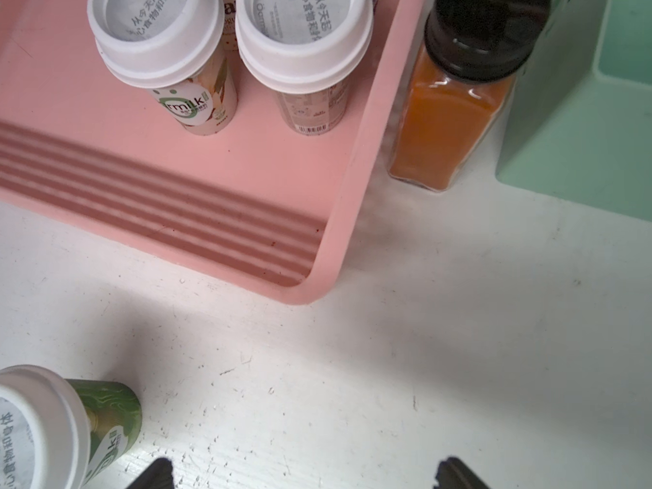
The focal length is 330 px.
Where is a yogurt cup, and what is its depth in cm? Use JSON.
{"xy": [158, 38], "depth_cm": 16.2}
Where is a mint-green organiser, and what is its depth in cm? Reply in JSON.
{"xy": [637, 127], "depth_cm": 14.7}
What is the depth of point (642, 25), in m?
0.166
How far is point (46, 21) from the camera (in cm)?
26.8
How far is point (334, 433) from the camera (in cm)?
20.4
